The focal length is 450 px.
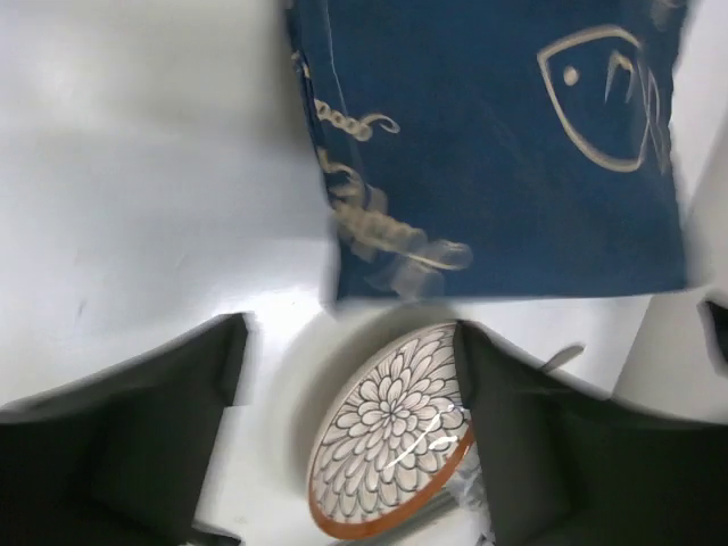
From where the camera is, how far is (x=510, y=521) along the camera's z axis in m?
0.089

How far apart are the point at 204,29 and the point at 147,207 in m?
0.088

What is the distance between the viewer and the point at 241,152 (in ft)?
0.773

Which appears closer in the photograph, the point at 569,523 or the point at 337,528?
the point at 569,523

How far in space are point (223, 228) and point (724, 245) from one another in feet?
2.643

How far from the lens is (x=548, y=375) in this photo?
0.307ft

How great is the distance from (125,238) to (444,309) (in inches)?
10.44

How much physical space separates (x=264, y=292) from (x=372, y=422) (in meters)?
0.176

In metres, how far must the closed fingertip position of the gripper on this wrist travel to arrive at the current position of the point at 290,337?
0.159

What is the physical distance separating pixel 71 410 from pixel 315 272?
0.736ft

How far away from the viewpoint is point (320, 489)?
346 mm

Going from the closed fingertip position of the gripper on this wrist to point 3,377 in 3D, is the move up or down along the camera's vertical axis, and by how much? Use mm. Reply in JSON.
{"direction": "down", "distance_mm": 29}

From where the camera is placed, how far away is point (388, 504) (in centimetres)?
40.6

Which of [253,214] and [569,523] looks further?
[253,214]

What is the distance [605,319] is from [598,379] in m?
0.134

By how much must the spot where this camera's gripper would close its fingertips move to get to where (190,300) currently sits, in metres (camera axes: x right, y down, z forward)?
(-0.090, -0.004, 0.098)

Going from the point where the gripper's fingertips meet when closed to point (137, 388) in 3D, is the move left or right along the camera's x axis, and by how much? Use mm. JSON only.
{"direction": "left", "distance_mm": 38}

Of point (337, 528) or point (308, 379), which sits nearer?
point (308, 379)

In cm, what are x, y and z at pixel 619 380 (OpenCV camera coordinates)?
(49.0, 19.8, 85.1)

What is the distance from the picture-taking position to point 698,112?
60.0 centimetres

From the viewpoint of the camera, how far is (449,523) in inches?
21.72

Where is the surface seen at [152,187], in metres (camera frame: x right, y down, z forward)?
(-0.102, -0.044, 0.215)

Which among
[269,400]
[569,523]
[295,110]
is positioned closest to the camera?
[569,523]

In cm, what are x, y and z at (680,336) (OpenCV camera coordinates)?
(55.1, 10.2, 76.9)

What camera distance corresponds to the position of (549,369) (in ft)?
1.932

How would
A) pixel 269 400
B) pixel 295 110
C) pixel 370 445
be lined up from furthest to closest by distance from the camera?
pixel 370 445, pixel 269 400, pixel 295 110

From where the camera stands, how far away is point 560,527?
0.233 feet
